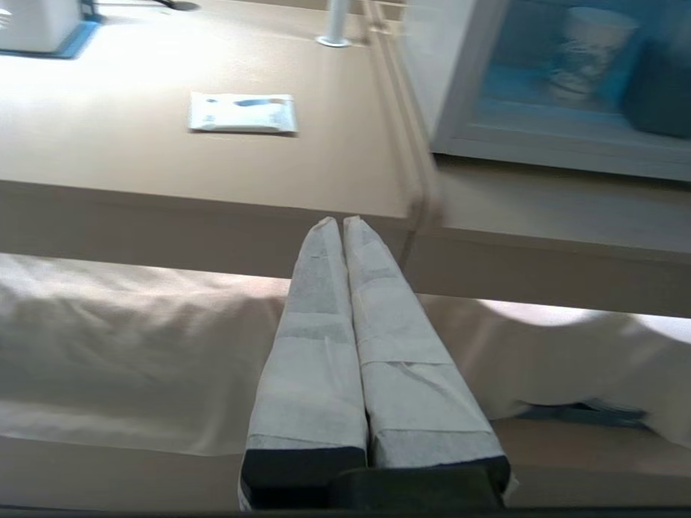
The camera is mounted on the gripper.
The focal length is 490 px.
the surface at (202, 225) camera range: 479 mm
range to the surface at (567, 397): 879 mm
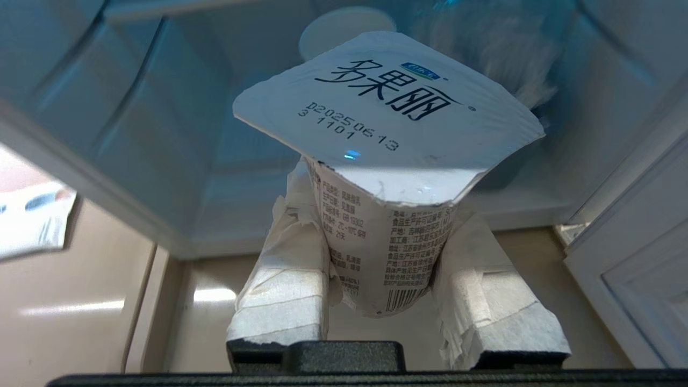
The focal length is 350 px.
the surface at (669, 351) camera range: 211 mm
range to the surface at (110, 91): 229 mm
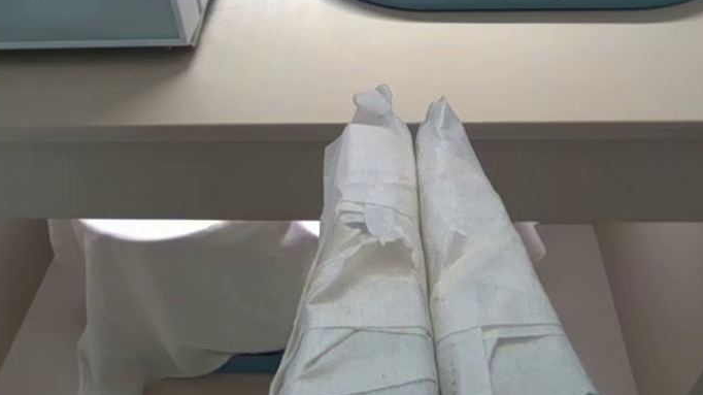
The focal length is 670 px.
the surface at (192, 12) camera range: 477 mm
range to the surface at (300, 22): 513 mm
